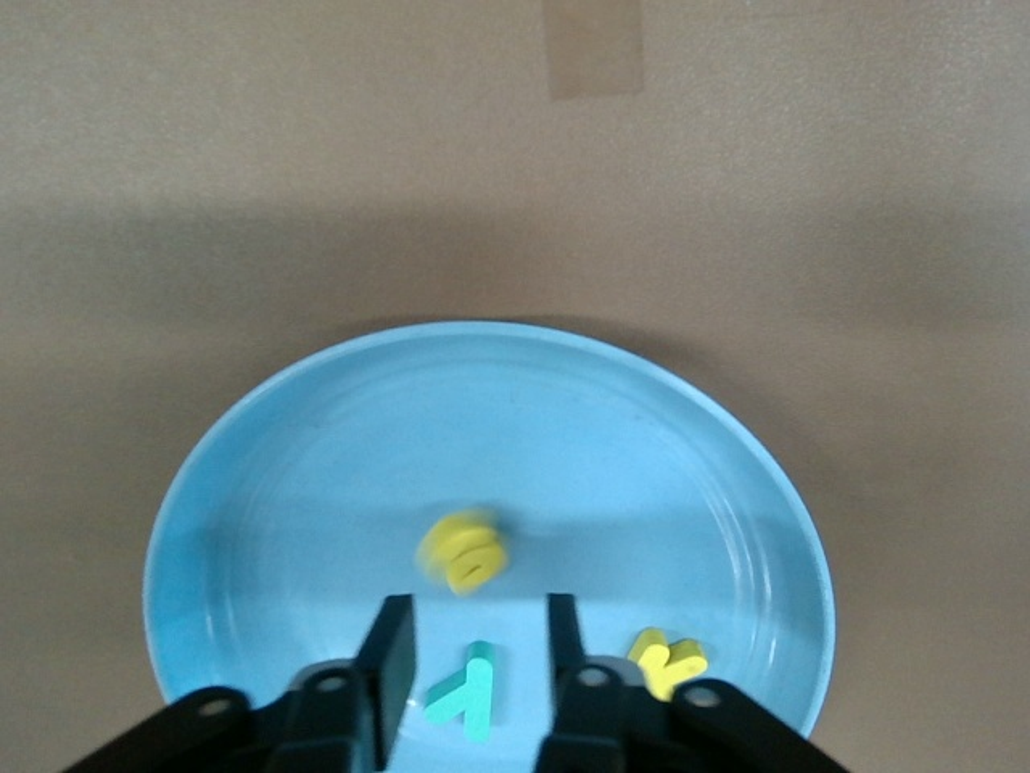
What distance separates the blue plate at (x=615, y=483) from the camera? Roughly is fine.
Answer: 7 inches.
